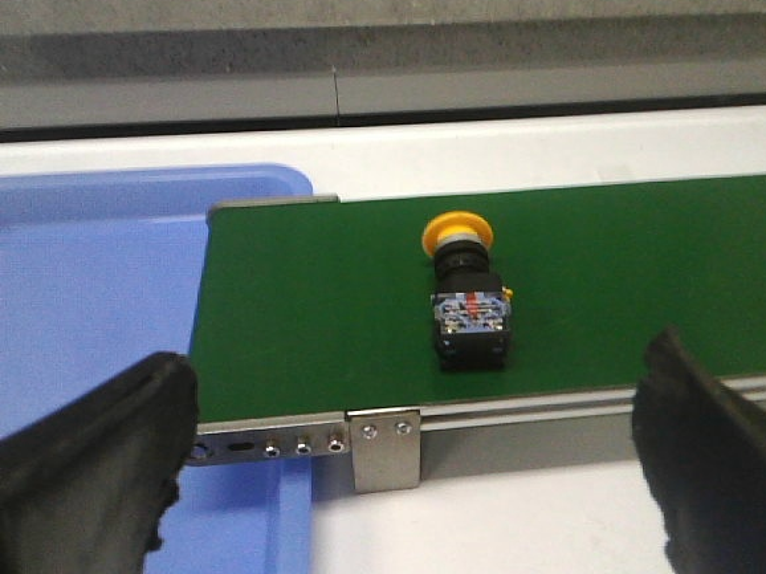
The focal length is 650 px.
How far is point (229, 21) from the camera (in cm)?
51.5
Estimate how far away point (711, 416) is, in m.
0.087
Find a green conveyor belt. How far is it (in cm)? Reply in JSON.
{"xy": [313, 322], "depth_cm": 33.8}
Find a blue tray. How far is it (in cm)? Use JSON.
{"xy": [101, 249], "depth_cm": 46.5}
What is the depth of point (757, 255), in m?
0.375
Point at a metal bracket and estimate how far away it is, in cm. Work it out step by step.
Pixel: (387, 435)
Edges: (353, 452), (421, 448)
Span in pixels = sqrt((421 - 353)^2 + (452 - 448)^2) = 68 px
Real span ≈ 3.3 cm
Depth = focal length * real span / span in pixels = 650 * 3.3 / 68 = 31.5 cm
